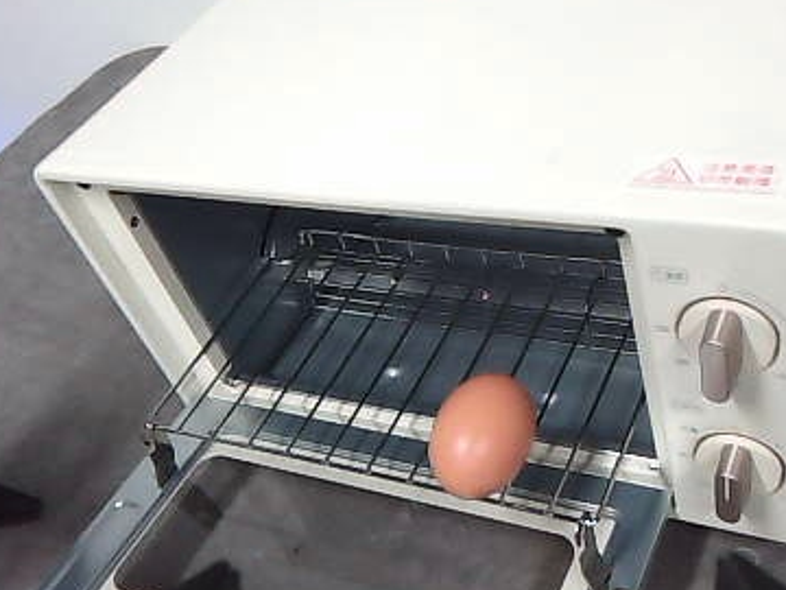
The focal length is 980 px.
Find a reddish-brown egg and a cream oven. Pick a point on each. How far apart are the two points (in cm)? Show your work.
Reddish-brown egg: pixel (485, 433), depth ~ 42.2 cm
Cream oven: pixel (588, 71), depth ~ 40.5 cm
Difference in the image plane ~ 15.7 cm
Depth difference = 42.2 - 40.5 = 1.7 cm
Total distance = sqrt(difference in the image plane**2 + depth difference**2) = sqrt(15.7**2 + 1.7**2) = 15.8 cm
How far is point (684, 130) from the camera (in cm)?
36.0
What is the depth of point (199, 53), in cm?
50.7
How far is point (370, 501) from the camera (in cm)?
54.4
